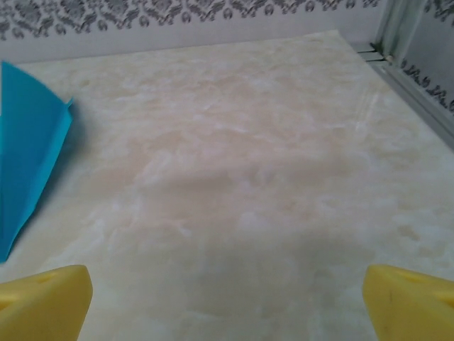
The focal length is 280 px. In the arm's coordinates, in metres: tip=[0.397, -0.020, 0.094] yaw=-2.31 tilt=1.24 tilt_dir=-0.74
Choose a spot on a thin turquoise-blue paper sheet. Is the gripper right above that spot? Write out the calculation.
Thin turquoise-blue paper sheet: pixel (35, 118)
Going straight down, the gripper lands: below the image
Error right in the image ≈ -0.175 m
Error up in the image ≈ 0.174 m
Image right, in the arm's axes = (cos(yaw), sin(yaw)) = (cos(-2.31), sin(-2.31)) = (-0.674, -0.739)
Image up, in the arm's axes = (-sin(yaw), cos(yaw)) = (0.739, -0.674)
Move = error right · image right + error up · image up = -0.175 · (-0.674, -0.739) + 0.174 · (0.739, -0.674) = (0.247, 0.012) m
New position = tip + move = (0.397, -0.020) + (0.247, 0.012) = (0.644, -0.008) m
Distance to move = √(0.247² + 0.012²) = 0.247 m
Lined up (within 0.02 m)? 0.247 ≥ 0.02, so no
